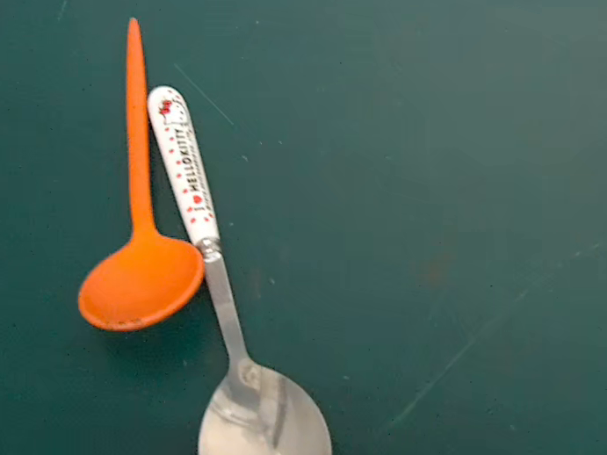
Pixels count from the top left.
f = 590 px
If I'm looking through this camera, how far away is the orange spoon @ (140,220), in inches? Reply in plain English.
Seen from the camera, the orange spoon @ (140,220) lies at a depth of 8.7 inches.
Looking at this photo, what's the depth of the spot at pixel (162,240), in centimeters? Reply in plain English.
The distance from the camera to the spot at pixel (162,240) is 21.2 centimeters.
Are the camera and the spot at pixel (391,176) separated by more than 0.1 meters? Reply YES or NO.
YES
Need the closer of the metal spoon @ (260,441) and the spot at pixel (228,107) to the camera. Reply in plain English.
For the metal spoon @ (260,441) versus the spot at pixel (228,107), closer to the camera is the metal spoon @ (260,441).
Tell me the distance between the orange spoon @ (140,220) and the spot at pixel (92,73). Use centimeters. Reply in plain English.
A straight line from the orange spoon @ (140,220) to the spot at pixel (92,73) would be 9.8 centimeters long.
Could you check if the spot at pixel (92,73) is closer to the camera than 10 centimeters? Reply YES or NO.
NO
